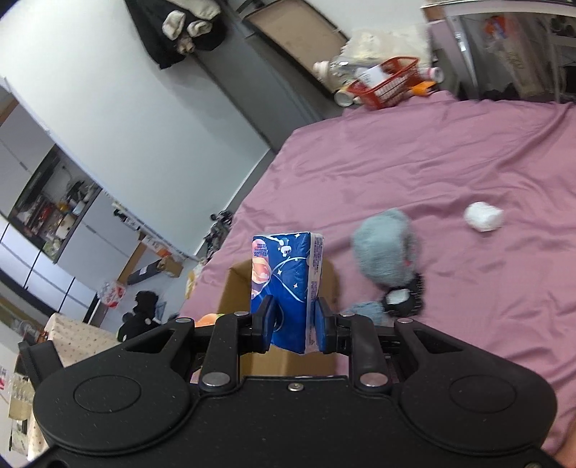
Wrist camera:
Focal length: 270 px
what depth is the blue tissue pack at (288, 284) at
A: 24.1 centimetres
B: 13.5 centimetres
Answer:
B: 13.5 centimetres
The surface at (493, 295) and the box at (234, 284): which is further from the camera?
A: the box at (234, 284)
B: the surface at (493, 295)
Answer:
A: the box at (234, 284)
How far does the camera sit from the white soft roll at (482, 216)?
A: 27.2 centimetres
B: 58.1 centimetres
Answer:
A: 27.2 centimetres
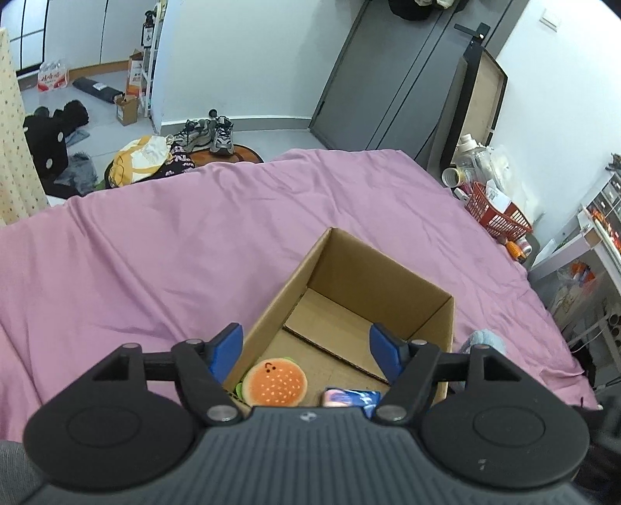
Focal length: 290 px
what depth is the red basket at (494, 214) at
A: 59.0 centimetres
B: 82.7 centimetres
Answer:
A: 59.0 centimetres
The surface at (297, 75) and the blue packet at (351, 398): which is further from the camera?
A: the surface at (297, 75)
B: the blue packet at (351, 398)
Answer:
A: the surface at (297, 75)
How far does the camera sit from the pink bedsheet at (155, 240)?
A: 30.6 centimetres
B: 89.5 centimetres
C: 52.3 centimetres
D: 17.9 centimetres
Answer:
A: 30.6 centimetres
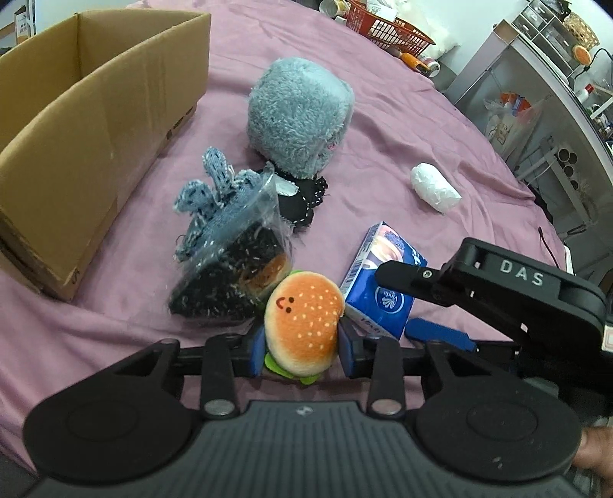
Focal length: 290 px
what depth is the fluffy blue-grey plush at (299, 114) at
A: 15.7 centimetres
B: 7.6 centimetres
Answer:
A: 15.7 centimetres
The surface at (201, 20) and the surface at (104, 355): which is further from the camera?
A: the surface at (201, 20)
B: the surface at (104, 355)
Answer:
A: the surface at (201, 20)
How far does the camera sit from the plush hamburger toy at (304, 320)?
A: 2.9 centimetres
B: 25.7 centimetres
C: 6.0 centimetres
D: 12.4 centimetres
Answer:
D: 12.4 centimetres
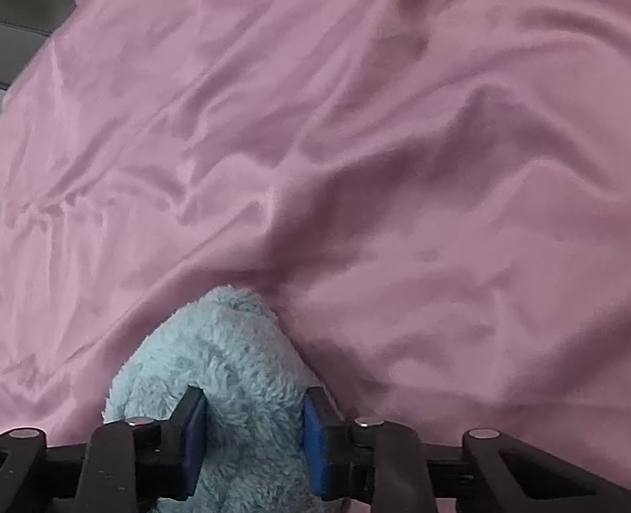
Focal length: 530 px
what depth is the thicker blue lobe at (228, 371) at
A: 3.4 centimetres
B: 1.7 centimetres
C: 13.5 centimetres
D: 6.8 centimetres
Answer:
C: 13.5 centimetres
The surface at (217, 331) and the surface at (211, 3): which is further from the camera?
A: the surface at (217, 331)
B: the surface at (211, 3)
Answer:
B: the surface at (211, 3)
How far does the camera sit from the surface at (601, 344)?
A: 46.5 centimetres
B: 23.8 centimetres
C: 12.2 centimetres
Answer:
C: 12.2 centimetres
